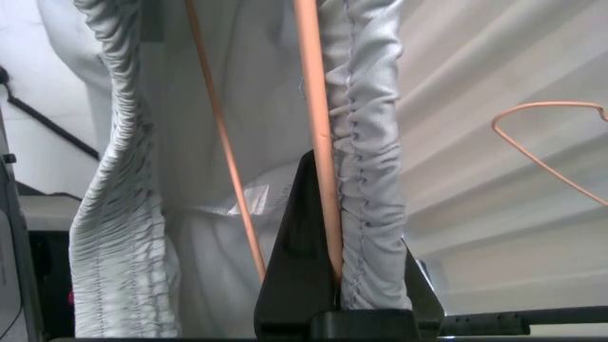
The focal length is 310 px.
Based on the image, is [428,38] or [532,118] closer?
[532,118]

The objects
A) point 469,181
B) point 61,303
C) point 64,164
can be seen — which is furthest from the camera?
point 469,181

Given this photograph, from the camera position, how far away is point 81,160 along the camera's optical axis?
0.921 meters

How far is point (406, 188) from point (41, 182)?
4.325ft

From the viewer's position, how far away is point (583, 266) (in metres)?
0.943

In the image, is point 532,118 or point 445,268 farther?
point 445,268

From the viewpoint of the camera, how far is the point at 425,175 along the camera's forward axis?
1.323 m

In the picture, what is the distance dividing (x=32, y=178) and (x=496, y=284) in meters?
1.581

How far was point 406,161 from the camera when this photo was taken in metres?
1.373

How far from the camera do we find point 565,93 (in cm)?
88.7

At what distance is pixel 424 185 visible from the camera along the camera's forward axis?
1.340 meters

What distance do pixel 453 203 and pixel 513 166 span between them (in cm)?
25.5

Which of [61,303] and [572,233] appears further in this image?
[572,233]

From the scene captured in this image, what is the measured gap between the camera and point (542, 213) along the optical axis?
970 mm

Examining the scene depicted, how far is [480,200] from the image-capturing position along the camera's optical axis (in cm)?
111.9

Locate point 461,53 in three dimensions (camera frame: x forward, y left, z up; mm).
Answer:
(1110, -593, 426)

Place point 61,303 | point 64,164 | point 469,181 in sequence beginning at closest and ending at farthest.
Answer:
point 61,303 → point 64,164 → point 469,181

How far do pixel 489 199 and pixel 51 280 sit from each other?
127.6 centimetres

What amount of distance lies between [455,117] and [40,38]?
1.489 meters

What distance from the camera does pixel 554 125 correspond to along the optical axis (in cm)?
91.9

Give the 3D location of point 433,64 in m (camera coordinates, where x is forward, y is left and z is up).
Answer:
(1.201, -0.531, 0.418)

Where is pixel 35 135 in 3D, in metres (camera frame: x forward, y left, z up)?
(0.887, 0.765, 0.101)

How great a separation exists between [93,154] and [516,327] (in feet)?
3.692
